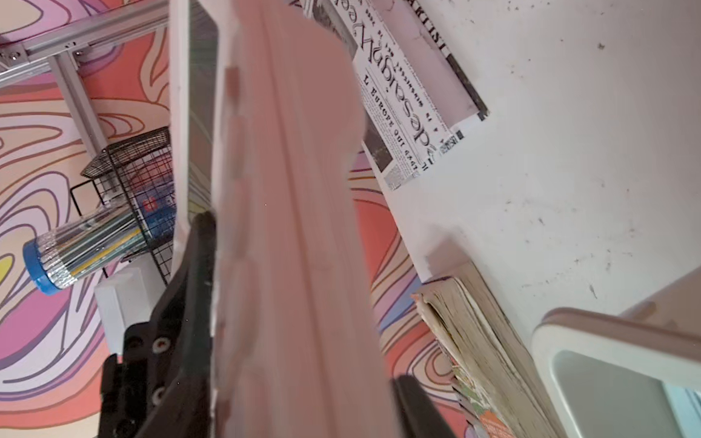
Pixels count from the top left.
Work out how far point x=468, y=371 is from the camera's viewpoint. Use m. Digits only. 0.491
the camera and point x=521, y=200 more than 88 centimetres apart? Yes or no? No.
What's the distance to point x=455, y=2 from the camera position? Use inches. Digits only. 13.6
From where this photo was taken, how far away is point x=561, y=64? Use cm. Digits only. 29.3
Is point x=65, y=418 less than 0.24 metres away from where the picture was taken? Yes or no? No.
